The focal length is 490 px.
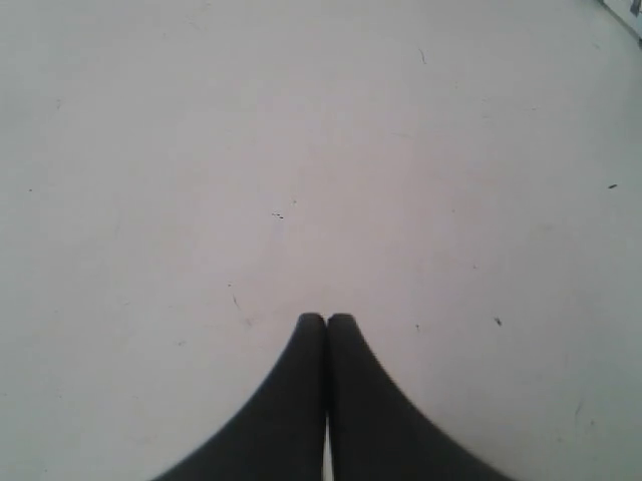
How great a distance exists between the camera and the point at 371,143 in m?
0.35

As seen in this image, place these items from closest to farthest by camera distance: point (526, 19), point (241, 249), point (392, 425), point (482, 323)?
point (392, 425), point (482, 323), point (241, 249), point (526, 19)

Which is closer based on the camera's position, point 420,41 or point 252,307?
point 252,307

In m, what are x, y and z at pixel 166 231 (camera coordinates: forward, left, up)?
(0.309, 0.096, -0.009)

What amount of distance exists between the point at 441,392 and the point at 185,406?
0.392 feet

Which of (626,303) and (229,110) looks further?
(229,110)

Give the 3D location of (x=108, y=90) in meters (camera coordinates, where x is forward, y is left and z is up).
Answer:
(0.436, 0.185, 0.112)

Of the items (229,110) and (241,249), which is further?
(229,110)

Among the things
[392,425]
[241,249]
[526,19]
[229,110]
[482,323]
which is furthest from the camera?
[526,19]

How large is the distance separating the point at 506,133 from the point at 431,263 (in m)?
0.13

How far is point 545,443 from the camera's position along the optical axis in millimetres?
209

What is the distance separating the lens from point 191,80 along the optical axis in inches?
17.26

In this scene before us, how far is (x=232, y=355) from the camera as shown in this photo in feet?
0.82

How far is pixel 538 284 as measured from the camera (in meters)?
0.26

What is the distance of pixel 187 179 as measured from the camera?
0.34 meters

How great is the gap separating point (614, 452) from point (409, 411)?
0.579 ft

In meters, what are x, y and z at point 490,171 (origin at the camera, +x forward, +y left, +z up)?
(0.320, -0.110, 0.030)

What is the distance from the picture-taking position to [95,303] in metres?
0.28

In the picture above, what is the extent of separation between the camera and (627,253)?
0.888 ft

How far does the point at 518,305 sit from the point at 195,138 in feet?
0.83

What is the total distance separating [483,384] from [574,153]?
0.18 meters

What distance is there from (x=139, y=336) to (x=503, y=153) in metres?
0.25

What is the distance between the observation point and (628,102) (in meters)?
0.36
